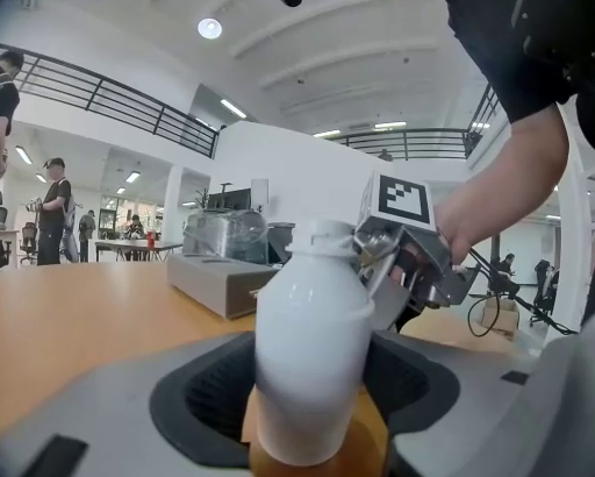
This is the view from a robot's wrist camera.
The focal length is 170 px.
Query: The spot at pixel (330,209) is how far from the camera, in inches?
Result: I'd estimate 133.1 in.
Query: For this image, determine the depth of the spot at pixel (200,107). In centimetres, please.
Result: Around 667.9 cm.
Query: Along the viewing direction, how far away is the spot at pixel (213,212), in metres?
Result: Estimated at 1.753 m.
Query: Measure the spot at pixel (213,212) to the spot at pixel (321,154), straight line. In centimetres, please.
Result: My estimate is 275.8 cm.
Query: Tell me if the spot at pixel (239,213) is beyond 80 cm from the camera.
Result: Yes
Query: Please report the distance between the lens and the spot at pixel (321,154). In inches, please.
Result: Approximately 140.1 in.
